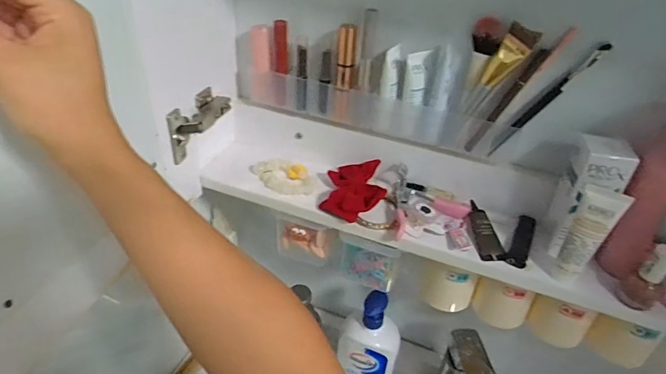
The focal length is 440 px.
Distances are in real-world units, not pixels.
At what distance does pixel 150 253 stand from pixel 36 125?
95 mm

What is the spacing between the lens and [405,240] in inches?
18.90

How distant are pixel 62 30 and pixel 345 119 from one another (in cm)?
33.1

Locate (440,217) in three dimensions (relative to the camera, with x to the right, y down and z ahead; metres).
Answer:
(0.118, 0.034, 0.486)

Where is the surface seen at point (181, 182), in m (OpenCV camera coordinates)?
(-0.185, -0.006, 0.540)

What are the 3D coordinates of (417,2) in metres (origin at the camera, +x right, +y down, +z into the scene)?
(0.086, -0.189, 0.454)

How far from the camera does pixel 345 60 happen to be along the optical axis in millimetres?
486

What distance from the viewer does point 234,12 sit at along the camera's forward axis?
1.711 feet

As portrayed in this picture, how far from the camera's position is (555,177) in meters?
0.475

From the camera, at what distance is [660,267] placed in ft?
1.316

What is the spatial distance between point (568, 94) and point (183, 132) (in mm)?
434

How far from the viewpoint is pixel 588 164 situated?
1.362ft

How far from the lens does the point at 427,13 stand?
45.4 centimetres

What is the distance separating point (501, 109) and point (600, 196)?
0.129m

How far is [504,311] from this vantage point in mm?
533

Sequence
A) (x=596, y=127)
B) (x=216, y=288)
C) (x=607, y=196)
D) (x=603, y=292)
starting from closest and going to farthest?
(x=216, y=288) < (x=607, y=196) < (x=603, y=292) < (x=596, y=127)

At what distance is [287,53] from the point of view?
0.509 m

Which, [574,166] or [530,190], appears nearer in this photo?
[574,166]

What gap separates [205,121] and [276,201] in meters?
0.121

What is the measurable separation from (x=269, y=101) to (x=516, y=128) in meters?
0.286

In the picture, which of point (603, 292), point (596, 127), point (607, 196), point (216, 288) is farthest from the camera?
point (596, 127)

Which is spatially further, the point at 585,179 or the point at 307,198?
the point at 307,198
